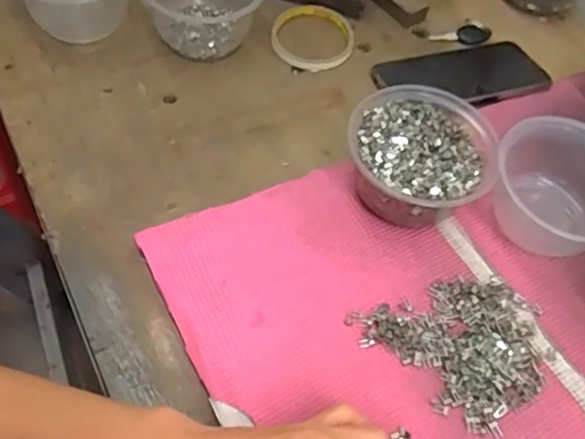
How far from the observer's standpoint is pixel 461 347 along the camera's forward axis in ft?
1.396

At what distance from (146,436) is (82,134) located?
296 mm

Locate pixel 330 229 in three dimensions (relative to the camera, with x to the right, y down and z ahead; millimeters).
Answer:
(30, 8, 476)

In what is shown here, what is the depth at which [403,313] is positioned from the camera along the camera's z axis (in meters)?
0.441

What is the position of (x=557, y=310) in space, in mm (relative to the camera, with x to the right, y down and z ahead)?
(200, 69, 458)

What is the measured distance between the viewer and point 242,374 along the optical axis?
0.404 meters

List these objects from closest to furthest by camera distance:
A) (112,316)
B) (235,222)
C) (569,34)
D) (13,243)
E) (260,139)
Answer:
(112,316)
(235,222)
(260,139)
(569,34)
(13,243)

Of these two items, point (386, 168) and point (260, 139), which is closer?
point (386, 168)

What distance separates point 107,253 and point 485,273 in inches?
11.37

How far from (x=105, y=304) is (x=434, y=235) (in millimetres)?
257

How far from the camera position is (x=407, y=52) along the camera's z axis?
2.019 ft

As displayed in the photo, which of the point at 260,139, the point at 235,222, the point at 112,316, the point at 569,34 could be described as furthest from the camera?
the point at 569,34

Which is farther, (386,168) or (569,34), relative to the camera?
(569,34)

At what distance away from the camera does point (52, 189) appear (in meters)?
0.483

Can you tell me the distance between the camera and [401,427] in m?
0.392

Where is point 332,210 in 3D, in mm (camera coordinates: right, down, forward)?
(31, -7, 486)

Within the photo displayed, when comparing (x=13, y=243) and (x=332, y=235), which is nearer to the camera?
(x=332, y=235)

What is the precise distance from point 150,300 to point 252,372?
0.307 feet

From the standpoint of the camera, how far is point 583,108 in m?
0.624

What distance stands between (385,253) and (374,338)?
74 mm

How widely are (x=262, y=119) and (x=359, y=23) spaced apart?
17.6 centimetres

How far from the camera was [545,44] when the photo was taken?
2.210 ft

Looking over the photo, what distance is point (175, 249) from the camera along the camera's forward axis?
1.470 ft
